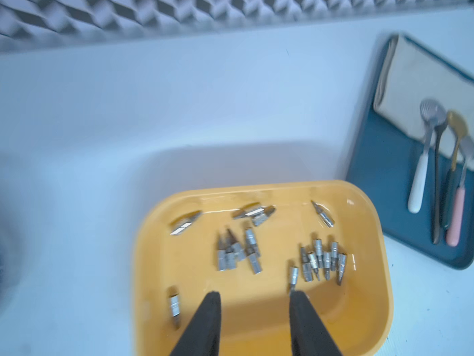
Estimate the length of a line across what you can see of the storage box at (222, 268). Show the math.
Physical span ≈ 25.3 cm
Edge pixels: (133, 268), (388, 268)
Apparent span = 388 - 133 = 255 px
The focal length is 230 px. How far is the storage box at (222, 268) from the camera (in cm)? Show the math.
Distance from the camera = focal length · physical span / apparent span = 230 · 25.3 / 255 = 22.8 cm
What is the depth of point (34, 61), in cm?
27.8
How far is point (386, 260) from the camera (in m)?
0.237
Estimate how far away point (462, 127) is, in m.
0.373
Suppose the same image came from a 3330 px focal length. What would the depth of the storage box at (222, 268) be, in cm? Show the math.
Distance from the camera = focal length · physical span / apparent span = 3330 · 25.3 / 255 = 330.4 cm
